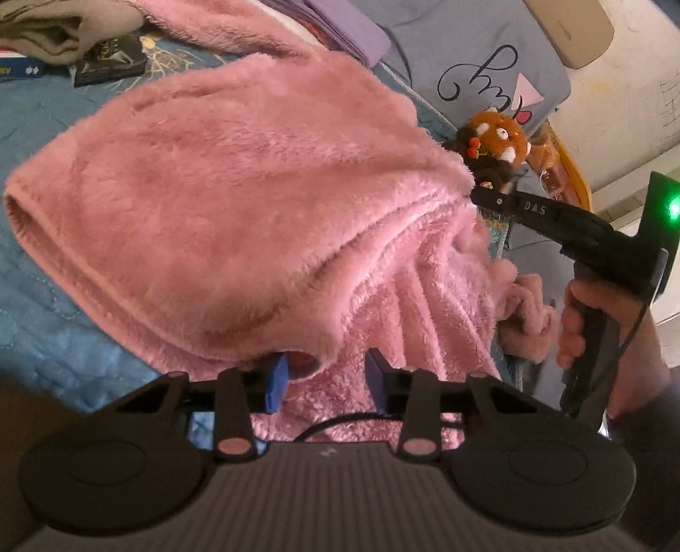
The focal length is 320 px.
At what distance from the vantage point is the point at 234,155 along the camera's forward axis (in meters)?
0.152

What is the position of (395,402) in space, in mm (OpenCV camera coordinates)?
(23, 41, 97)

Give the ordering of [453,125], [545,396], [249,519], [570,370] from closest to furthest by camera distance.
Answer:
[249,519] < [570,370] < [545,396] < [453,125]

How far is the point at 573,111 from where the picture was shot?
71.6cm

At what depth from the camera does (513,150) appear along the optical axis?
22.03 inches

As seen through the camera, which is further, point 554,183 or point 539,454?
point 554,183

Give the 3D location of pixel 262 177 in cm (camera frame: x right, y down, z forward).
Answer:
(-3.4, -5.4, 16.0)

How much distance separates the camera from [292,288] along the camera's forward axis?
0.135 m

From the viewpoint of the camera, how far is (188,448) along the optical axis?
0.055 meters

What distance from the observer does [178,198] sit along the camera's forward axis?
134 millimetres

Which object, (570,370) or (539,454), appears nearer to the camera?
(539,454)

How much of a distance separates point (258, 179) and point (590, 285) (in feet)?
0.781

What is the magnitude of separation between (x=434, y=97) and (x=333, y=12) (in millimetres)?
382

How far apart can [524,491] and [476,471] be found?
0.011m

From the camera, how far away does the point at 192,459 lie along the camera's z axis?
0.052m

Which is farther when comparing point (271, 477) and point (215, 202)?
point (215, 202)

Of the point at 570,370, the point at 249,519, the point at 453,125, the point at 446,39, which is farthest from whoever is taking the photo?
the point at 453,125

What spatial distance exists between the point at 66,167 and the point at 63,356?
0.085m

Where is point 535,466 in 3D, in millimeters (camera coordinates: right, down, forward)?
(41, 37, 45)

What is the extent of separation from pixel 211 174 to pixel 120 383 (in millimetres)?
107

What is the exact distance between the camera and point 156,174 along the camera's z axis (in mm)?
130

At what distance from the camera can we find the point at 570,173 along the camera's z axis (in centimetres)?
66.1

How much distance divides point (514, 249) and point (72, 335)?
68.5cm
